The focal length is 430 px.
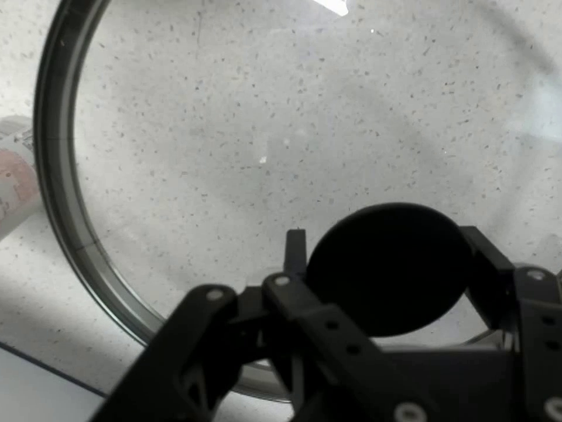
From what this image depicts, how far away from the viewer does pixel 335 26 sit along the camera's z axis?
0.24 meters

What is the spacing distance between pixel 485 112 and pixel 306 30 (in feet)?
0.40

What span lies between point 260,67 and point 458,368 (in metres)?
0.21

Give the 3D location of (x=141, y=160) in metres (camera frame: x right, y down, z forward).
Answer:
(-0.094, -0.034, 0.296)

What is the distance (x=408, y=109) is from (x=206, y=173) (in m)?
0.14

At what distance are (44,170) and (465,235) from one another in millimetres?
173

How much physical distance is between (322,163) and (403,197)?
0.06m

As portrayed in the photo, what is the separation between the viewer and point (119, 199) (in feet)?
1.02

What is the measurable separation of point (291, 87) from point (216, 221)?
0.11 meters

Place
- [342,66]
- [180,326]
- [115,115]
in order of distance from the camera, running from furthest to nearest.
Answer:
1. [115,115]
2. [342,66]
3. [180,326]

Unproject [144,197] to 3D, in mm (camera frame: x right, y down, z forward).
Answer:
(-97, -10, 310)

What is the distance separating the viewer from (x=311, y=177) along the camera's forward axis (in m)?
0.29

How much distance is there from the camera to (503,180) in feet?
0.93

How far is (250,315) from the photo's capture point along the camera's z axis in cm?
11.6

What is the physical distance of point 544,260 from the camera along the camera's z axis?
312mm

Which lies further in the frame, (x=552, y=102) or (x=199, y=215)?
(x=199, y=215)

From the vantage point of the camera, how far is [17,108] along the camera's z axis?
0.930 feet

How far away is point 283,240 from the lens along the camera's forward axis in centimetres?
32.0

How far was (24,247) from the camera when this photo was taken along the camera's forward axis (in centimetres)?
34.0

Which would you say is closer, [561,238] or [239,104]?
[239,104]

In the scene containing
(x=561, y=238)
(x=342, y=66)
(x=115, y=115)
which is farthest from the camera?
(x=561, y=238)

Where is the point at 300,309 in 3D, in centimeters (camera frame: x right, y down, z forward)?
(0.5, 2.4, 10.5)

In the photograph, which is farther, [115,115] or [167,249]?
[167,249]
